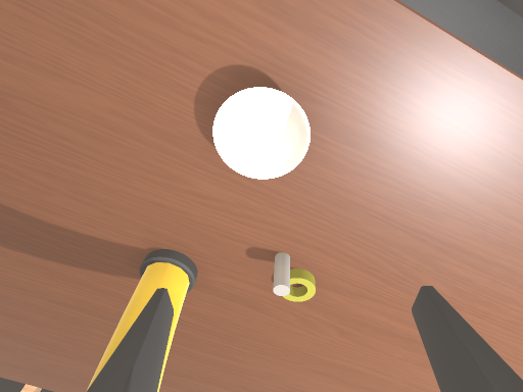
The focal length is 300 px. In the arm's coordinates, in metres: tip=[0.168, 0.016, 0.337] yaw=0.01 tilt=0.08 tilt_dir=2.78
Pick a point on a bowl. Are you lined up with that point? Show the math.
Bowl: pixel (262, 133)
Where the gripper would land: (290, 106)
Offset right in the image ≈ -0.031 m
Offset up in the image ≈ -0.036 m
Image right, in the arm's axes = (cos(yaw), sin(yaw)) = (cos(0.01), sin(0.01)) = (1.000, 0.010)
Image up, in the arm's axes = (-sin(yaw), cos(yaw)) = (-0.010, 1.000)
Move = offset right * image right + offset up * image up = -0.031 * (1.000, 0.010) + (-0.036) * (-0.010, 1.000) = (-0.031, -0.036) m
Target = tip + move = (0.168, 0.016) + (-0.031, -0.036) = (0.137, -0.020) m
Length of the move = sqrt((-0.031)^2 + (-0.036)^2) = 0.048 m
Lined up (within 0.02 m)? 0.048 >= 0.02, so no
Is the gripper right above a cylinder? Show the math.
Cylinder: pixel (282, 275)
Where the gripper would land: (290, 106)
Offset right in the image ≈ -0.003 m
Offset up in the image ≈ -0.228 m
Image right, in the arm's axes = (cos(yaw), sin(yaw)) = (cos(0.01), sin(0.01)) = (1.000, 0.010)
Image up, in the arm's axes = (-sin(yaw), cos(yaw)) = (-0.010, 1.000)
Move = offset right * image right + offset up * image up = -0.003 * (1.000, 0.010) + (-0.228) * (-0.010, 1.000) = (-0.001, -0.228) m
Target = tip + move = (0.168, 0.016) + (-0.001, -0.228) = (0.167, -0.212) m
Length of the move = sqrt((-0.001)^2 + (-0.228)^2) = 0.228 m
Lined up (within 0.02 m)? 0.228 >= 0.02, so no
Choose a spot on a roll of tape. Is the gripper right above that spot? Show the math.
Roll of tape: pixel (301, 291)
Where the gripper would land: (290, 106)
Offset right in the image ≈ 0.029 m
Offset up in the image ≈ -0.303 m
Image right, in the arm's axes = (cos(yaw), sin(yaw)) = (cos(0.01), sin(0.01)) = (1.000, 0.010)
Image up, in the arm's axes = (-sin(yaw), cos(yaw)) = (-0.010, 1.000)
Move = offset right * image right + offset up * image up = 0.029 * (1.000, 0.010) + (-0.303) * (-0.010, 1.000) = (0.032, -0.303) m
Target = tip + move = (0.168, 0.016) + (0.032, -0.303) = (0.200, -0.287) m
Length of the move = sqrt(0.032^2 + (-0.303)^2) = 0.305 m
Lined up (within 0.02 m)? 0.305 >= 0.02, so no
